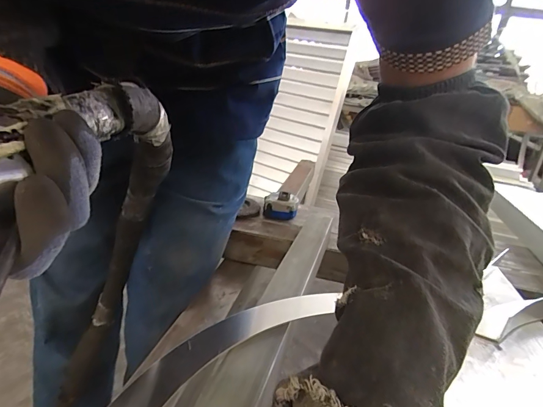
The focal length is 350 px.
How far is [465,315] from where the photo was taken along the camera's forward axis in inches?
6.85

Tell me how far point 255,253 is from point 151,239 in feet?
0.640

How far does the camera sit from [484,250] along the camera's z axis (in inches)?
8.35

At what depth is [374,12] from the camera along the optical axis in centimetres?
23.9

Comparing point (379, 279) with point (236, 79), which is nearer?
point (379, 279)

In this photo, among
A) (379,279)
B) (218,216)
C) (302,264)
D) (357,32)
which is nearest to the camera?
(379,279)

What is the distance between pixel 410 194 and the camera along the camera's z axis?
0.701 ft

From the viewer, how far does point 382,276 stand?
7.08 inches

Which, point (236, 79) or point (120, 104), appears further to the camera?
point (236, 79)

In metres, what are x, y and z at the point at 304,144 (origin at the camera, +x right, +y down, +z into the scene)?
(0.214, -0.377, 2.265)

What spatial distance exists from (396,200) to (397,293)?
6.8 cm

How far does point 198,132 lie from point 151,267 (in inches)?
7.43

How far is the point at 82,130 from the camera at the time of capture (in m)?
0.204

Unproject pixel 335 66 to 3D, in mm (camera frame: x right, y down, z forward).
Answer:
(395, -848, 2186)

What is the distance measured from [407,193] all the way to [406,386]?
0.114 m

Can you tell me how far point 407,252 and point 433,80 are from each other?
12.7 centimetres

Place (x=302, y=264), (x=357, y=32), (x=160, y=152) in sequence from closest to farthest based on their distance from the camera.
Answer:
(x=160, y=152)
(x=302, y=264)
(x=357, y=32)

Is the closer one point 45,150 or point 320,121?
point 45,150

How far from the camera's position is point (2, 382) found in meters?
0.954

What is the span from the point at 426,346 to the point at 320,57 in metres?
2.311

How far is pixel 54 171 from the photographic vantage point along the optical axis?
181mm

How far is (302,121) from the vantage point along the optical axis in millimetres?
2278

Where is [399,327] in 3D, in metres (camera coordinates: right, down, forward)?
(0.057, 0.055, 0.155)
